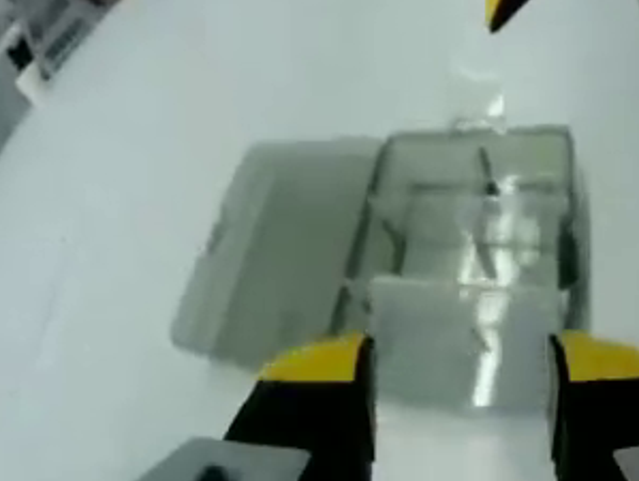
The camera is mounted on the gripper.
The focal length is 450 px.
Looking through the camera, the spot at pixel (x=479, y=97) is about 32.8 cm away.
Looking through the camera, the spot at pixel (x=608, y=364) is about 8.5 cm away.
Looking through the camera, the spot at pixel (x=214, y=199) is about 40.3 cm away.
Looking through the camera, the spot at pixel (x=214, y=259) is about 31.8 cm away.
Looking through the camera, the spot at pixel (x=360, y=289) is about 24.0 cm away.
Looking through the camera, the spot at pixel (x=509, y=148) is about 25.2 cm away.
